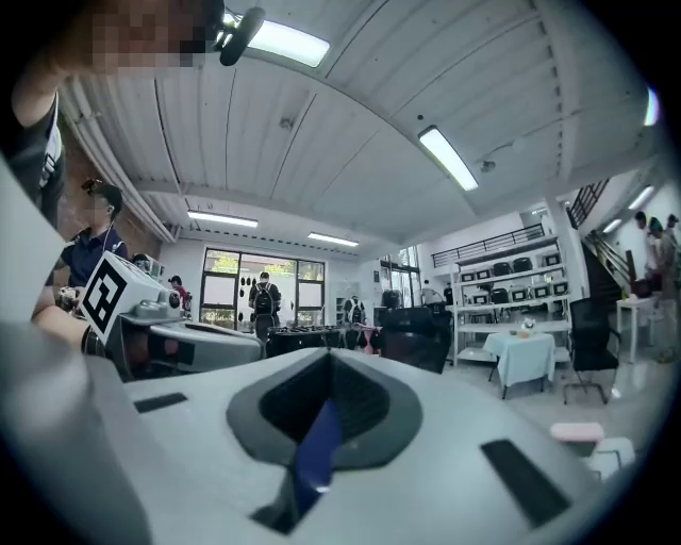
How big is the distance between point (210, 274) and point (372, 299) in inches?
192.99

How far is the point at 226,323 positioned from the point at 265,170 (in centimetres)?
376.2

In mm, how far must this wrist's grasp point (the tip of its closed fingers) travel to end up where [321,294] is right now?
5015

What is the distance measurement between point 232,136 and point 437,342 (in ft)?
8.65

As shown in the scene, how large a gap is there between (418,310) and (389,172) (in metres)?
1.84

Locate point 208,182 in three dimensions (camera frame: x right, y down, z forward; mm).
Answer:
(-1884, -1357, 1899)

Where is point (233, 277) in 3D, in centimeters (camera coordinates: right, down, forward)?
(-261.4, 14.8, 389.2)

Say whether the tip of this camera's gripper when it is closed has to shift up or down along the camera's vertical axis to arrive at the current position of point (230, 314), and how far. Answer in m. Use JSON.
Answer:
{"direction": "down", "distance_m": 1.076}

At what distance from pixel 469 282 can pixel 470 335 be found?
1560mm

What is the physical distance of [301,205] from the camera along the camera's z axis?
8.892 feet

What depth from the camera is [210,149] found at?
136.8 cm

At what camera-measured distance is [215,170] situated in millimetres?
1711

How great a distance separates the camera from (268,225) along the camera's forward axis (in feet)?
10.91

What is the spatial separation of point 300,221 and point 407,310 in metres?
2.70

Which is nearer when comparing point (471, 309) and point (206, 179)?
point (206, 179)

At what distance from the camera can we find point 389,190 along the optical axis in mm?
2237

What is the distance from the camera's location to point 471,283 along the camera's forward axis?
221.3 cm

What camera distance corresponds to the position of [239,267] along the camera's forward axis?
13.124 feet

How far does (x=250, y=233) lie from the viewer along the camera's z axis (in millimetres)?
3711

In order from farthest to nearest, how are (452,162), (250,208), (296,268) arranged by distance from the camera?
(296,268), (250,208), (452,162)

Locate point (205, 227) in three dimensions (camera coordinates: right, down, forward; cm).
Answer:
(-297.1, -105.0, 315.5)

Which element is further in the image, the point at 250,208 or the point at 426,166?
the point at 250,208

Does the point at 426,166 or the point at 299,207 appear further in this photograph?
the point at 299,207

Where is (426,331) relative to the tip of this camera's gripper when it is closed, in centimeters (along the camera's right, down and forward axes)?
(61.4, 33.4, 81.1)

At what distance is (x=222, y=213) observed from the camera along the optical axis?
2.70 m

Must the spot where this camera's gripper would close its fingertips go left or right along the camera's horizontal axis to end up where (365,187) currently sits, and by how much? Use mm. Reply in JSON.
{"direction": "right", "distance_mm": 509}

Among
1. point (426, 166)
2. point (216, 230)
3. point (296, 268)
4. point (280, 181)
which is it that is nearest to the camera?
point (426, 166)
